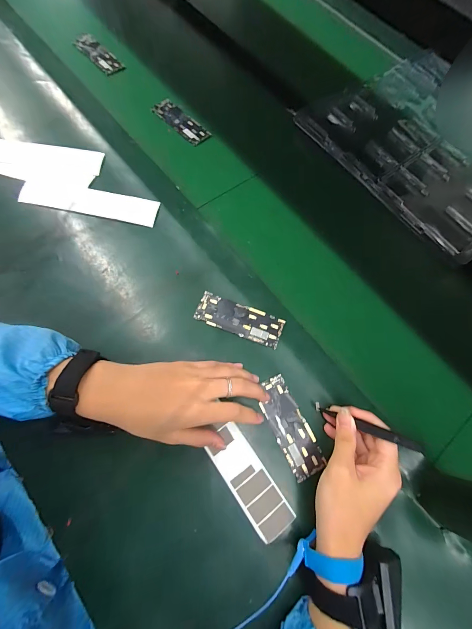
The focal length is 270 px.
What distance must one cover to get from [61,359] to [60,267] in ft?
0.650

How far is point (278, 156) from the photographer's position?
1.878 ft

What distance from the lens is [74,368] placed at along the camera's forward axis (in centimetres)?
27.4

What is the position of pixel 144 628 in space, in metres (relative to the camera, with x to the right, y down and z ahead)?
(-0.095, 0.326, 0.275)

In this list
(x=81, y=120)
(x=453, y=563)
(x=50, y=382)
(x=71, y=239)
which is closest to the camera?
(x=50, y=382)

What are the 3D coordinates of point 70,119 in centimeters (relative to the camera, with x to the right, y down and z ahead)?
(-30.1, -35.4, 50.6)

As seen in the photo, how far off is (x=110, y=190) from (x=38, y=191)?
0.113 metres

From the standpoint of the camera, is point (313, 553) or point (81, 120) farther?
point (81, 120)

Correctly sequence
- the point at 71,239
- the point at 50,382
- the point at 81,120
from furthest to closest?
the point at 81,120 > the point at 71,239 > the point at 50,382

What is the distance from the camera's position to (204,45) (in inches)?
26.26

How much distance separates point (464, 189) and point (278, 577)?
671 millimetres

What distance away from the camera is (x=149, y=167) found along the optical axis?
482 mm

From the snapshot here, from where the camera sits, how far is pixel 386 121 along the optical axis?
542mm

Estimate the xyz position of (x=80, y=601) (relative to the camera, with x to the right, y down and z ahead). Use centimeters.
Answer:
(-16.4, 30.4, 28.3)

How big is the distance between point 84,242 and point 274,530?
1.553 ft

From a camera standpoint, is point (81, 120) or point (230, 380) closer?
point (230, 380)

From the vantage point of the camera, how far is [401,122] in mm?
535

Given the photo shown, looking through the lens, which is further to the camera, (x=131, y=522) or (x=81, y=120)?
(x=81, y=120)

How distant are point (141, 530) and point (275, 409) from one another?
0.695 ft

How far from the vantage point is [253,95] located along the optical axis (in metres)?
0.629

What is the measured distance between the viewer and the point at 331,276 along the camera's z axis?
0.441 metres

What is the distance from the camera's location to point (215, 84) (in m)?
0.661

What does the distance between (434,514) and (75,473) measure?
1.383 feet
